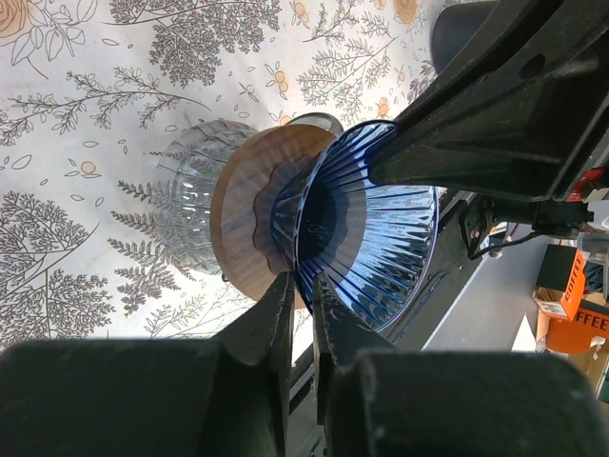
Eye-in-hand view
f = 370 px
i need the depth for the blue dripper at x=381, y=237
=> 19.9 cm
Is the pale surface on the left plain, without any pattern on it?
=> No, it is printed with flowers, leaves and sprigs.
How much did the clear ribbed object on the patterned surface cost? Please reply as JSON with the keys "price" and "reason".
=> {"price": null, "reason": "The photo doesn't show what it cost."}
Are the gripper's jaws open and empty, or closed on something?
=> The gripper is closed on the blue see-through ribbed object.
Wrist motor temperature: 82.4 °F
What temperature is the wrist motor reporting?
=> The wrist motor is reporting 82.4 °F.
